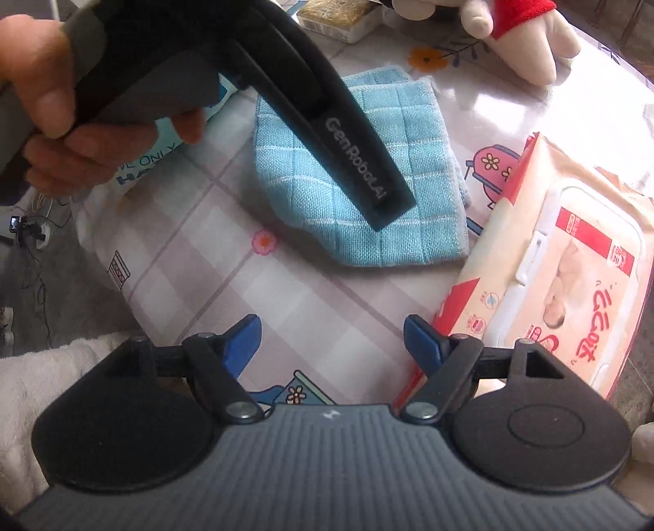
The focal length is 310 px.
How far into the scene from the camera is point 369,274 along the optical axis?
0.18 metres

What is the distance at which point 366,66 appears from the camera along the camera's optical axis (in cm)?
22.2

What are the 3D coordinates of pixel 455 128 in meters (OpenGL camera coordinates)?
(0.094, 0.101, -0.194)

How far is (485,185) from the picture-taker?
18.3 centimetres

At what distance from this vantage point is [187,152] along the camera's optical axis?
0.24 meters

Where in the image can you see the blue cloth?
(311, 197)

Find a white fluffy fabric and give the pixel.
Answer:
(36, 376)

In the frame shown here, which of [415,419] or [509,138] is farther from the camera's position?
[509,138]

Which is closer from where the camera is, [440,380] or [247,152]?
[440,380]

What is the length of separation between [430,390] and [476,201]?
0.500ft

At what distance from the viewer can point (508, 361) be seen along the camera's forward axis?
90 millimetres

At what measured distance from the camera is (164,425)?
0.05 meters

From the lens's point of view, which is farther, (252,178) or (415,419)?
(252,178)

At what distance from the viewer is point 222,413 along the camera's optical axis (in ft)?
0.20

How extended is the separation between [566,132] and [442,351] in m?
0.21

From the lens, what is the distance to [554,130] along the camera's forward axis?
17.1 centimetres

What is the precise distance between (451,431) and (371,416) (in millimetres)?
19

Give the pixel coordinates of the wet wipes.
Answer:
(572,270)

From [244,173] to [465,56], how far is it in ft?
0.72

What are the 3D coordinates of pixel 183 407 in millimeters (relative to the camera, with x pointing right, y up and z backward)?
(-34, -33, -60)
